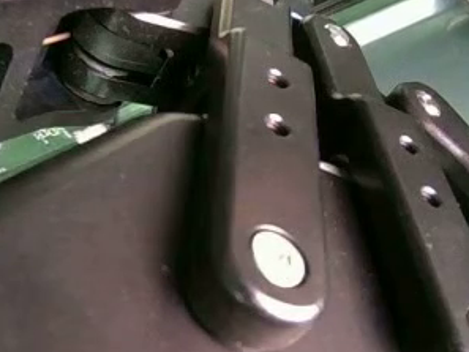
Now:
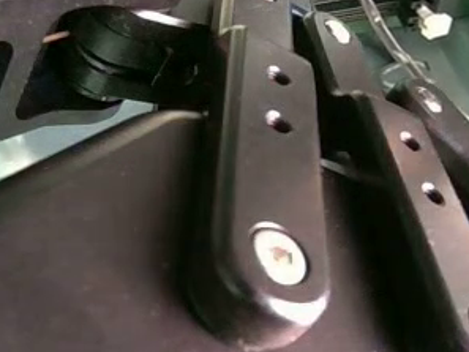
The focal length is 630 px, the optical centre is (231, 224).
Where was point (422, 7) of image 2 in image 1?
out of view
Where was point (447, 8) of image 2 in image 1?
out of view
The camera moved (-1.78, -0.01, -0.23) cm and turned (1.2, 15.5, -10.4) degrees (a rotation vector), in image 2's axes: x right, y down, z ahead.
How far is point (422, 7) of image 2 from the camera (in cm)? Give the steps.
Match in image 1: out of view, so can't triangulate
Depth by eye ≈ 20.1 cm
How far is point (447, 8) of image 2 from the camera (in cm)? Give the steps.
Match in image 1: out of view, so can't triangulate
Depth by eye ≈ 19.9 cm
